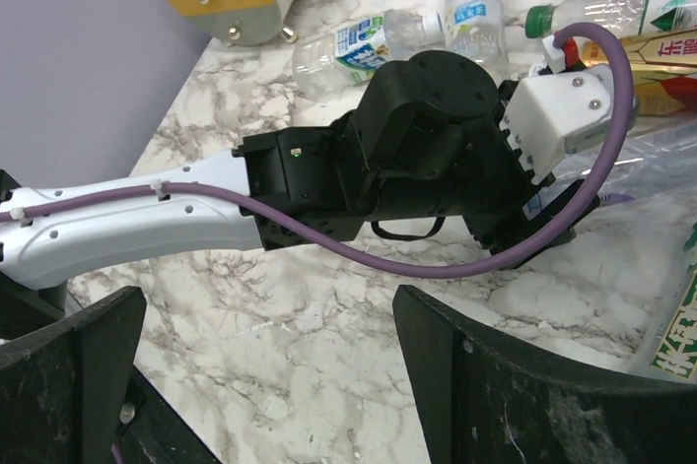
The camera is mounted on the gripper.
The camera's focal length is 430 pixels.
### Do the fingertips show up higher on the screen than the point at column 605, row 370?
Yes.

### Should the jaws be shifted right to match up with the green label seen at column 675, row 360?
Yes

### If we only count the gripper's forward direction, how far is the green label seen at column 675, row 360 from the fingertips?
Around 1.4 in forward.

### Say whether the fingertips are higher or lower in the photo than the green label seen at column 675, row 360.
In the photo, the fingertips appear higher than the green label seen at column 675, row 360.

